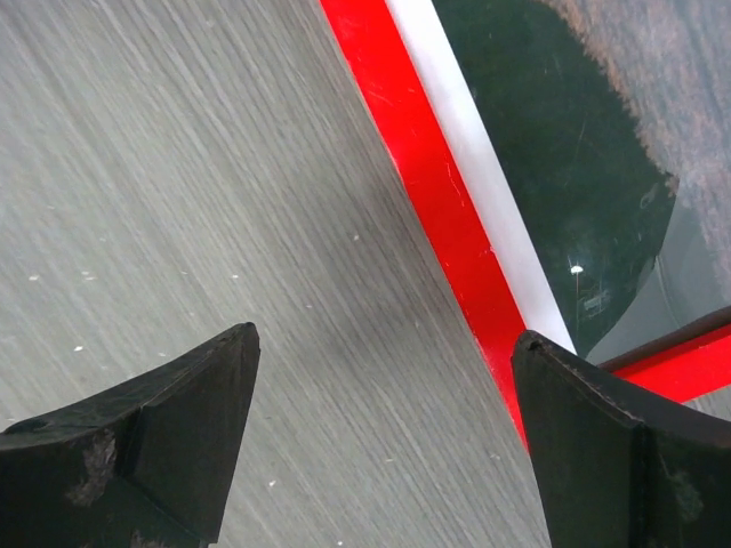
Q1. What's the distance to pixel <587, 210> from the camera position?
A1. In camera coordinates, pixel <587, 210> has a depth of 19.2cm.

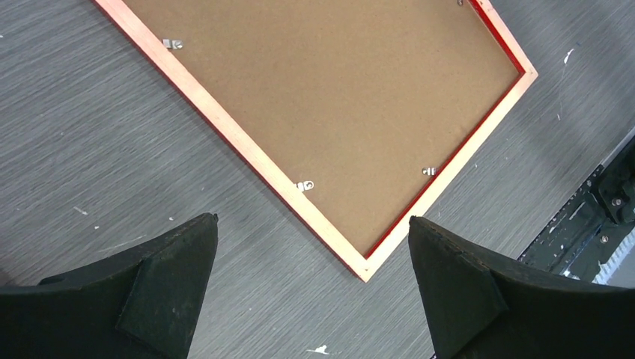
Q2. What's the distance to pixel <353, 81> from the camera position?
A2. In camera coordinates, pixel <353, 81> has a depth of 32.5cm.

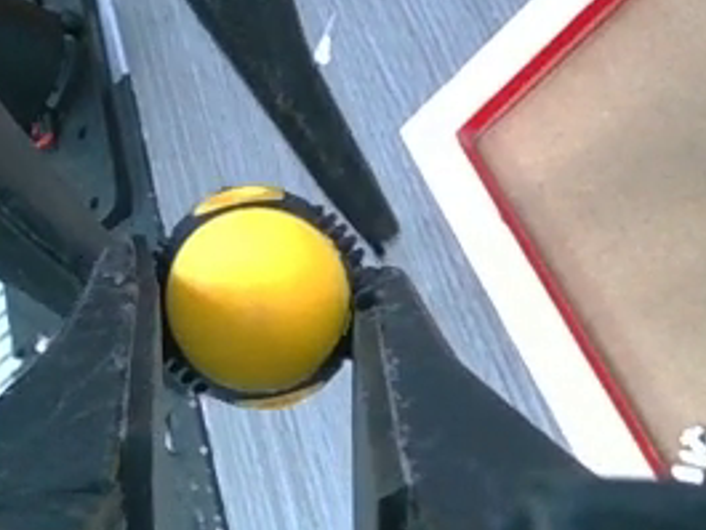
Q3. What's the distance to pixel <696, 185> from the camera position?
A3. In camera coordinates, pixel <696, 185> has a depth of 30.2cm.

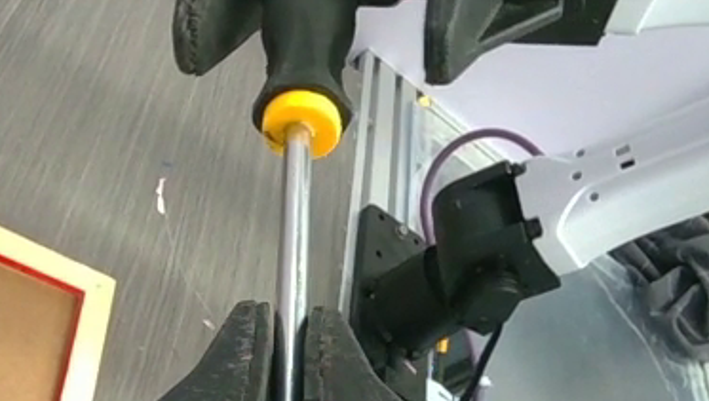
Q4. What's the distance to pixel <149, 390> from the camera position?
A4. In camera coordinates, pixel <149, 390> has a depth of 43.9cm.

